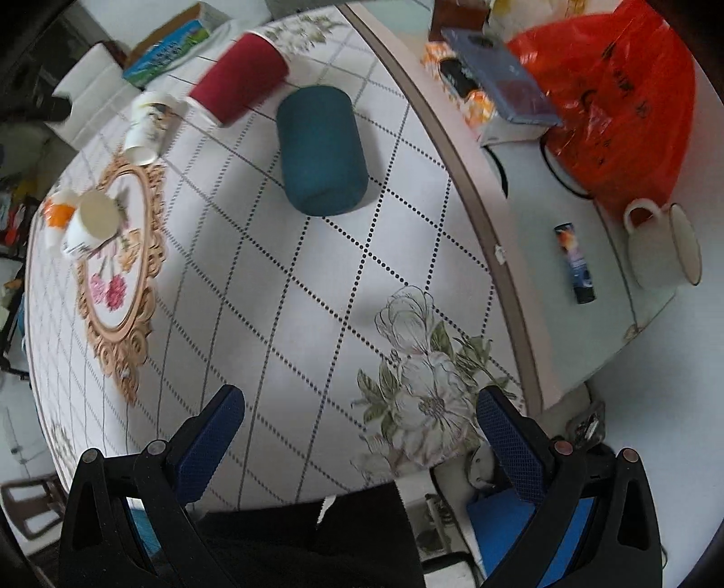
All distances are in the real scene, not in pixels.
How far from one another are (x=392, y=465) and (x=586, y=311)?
9.87 inches

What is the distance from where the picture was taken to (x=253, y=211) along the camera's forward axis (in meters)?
0.231

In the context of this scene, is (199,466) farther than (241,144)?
No

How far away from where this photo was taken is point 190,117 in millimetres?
239

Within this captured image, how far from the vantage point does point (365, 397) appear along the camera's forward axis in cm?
22.3

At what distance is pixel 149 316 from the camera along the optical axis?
235 millimetres

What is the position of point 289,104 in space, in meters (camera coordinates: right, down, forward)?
(-0.056, -0.161, 0.173)

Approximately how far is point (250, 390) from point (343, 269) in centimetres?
13.5

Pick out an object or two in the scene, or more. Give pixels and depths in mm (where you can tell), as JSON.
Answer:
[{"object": "red plastic bag", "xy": [619, 99]}, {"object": "white enamel mug", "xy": [663, 243]}, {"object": "dark teal cup", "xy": [321, 151], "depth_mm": 173}, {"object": "red cup", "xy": [237, 85], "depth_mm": 199}, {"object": "box", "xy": [480, 108], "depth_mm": 189}, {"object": "small dark tube", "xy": [574, 263], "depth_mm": 216}]

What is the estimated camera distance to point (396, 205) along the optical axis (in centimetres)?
22.6

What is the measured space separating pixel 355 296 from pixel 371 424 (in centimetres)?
11.0

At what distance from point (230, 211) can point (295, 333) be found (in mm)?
133

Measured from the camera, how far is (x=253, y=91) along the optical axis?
22.3 cm

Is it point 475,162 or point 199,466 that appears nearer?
point 199,466

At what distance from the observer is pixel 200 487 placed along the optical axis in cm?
6.3

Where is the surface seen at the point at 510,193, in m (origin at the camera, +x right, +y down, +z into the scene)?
(0.147, -0.111, 0.225)

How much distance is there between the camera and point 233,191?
23.2 centimetres
